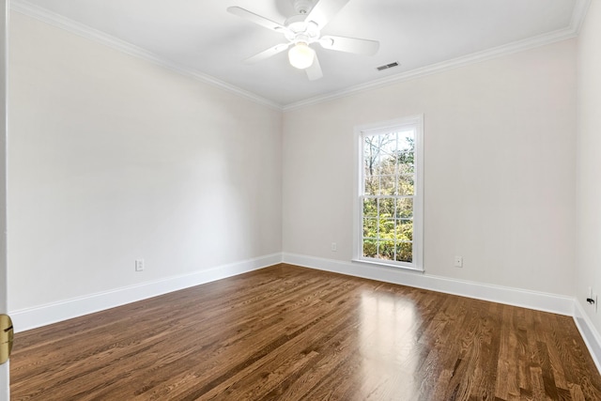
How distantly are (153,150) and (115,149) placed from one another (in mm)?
407

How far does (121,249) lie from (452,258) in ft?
12.7

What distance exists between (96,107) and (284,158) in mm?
2934

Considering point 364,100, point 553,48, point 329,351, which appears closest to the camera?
point 329,351

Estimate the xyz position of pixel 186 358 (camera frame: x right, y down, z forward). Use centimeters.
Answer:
(-83, 114, 208)

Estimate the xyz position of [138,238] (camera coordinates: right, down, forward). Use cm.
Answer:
(-186, 43, 330)

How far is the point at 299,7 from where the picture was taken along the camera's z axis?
7.95 feet

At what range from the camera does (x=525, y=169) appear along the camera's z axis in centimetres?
310

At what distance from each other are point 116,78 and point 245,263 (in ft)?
9.73

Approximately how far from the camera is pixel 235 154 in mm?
4453

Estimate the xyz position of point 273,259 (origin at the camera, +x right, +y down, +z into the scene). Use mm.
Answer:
(-472, 1044, 5066)

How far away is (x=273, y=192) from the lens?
513 centimetres

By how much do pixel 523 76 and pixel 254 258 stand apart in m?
4.25

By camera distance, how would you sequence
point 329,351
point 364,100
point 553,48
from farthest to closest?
point 364,100 → point 553,48 → point 329,351

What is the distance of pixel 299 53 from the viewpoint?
253 centimetres

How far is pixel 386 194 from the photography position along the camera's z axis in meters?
4.18

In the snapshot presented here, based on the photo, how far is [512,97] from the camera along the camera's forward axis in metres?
3.19

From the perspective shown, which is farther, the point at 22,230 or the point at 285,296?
the point at 285,296

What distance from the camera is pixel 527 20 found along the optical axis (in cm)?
273

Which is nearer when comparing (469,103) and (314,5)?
(314,5)

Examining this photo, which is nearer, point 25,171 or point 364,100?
point 25,171

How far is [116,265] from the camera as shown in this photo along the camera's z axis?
3111 millimetres

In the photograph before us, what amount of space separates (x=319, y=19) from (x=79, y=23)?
2.39m
